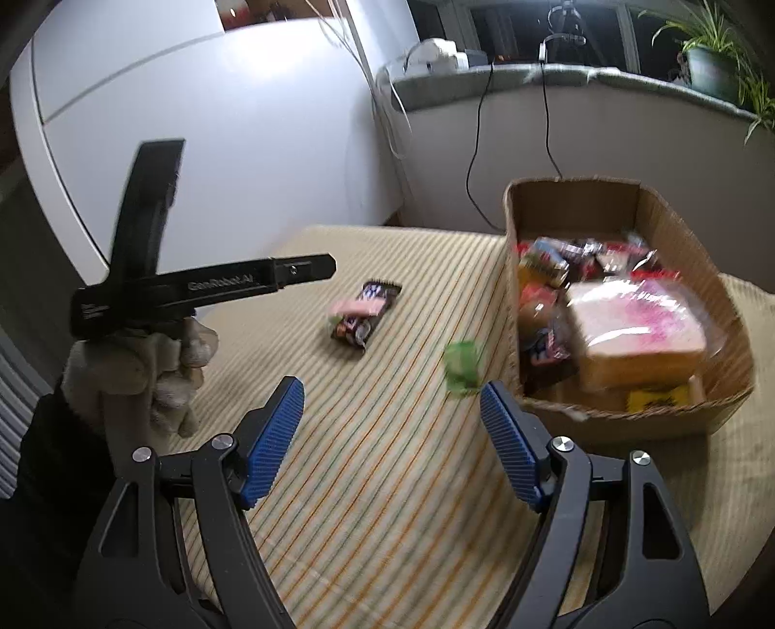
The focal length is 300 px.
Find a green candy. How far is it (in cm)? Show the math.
Pixel: (463, 363)
Opposite edges: (444, 370), (479, 366)
Size in the image = sqrt((479 - 444)**2 + (370 - 366)**2) = 35 px
Actual size ~ 2.5 cm
Distance = focal length * actual size / size in the image = 300 * 2.5 / 35 = 21.4 cm
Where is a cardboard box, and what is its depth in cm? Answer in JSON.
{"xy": [581, 203], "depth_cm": 25.9}
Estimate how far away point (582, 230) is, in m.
0.273
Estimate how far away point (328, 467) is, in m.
0.174
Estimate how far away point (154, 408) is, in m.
0.134
